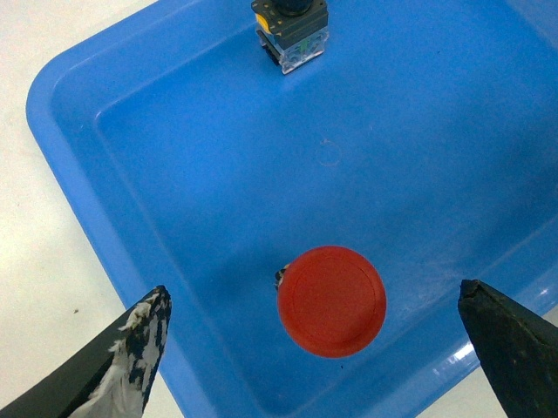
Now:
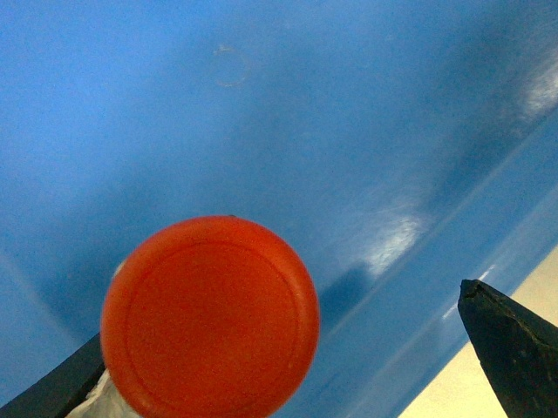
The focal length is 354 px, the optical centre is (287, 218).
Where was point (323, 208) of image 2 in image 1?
[385, 256]
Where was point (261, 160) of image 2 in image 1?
[345, 218]
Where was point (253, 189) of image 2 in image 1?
[337, 237]
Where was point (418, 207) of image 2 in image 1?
[457, 264]
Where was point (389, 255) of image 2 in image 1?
[432, 296]
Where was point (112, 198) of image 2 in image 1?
[244, 232]
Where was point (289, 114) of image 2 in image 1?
[367, 188]
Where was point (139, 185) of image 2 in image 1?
[262, 225]
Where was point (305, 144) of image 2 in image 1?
[376, 210]
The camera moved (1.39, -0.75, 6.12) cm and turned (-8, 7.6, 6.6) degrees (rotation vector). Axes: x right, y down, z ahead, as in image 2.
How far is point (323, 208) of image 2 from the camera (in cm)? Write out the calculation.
In image 1: (385, 256)
Lens distortion: small
Corrected for the turn = (385, 256) rotated by (8, -7.6, -6.6) degrees = (337, 198)
Parallax in x = 337 - 323 = 14 px
Pixels from centre = 337 - 287 = 50 px
Depth = (focal length * move right - pixels from centre * move ahead) / parallax = (354 * 1.39 - 50 * 6.12) / 14 = (492.06 - 306) / 14 = 186.06 / 14 = 13.3 cm
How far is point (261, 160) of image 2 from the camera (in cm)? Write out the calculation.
In image 1: (345, 218)
Lens distortion: small
Corrected for the turn = (345, 218) rotated by (8, -7.6, -6.6) degrees = (295, 165)
Parallax in x = 295 - 261 = 34 px
Pixels from centre = 295 - 287 = 8 px
Depth = (focal length * move right - pixels from centre * move ahead) / parallax = (354 * 1.39 - 8 * 6.12) / 34 = (492.06 - 48.96) / 34 = 443.1 / 34 = 13.0 cm
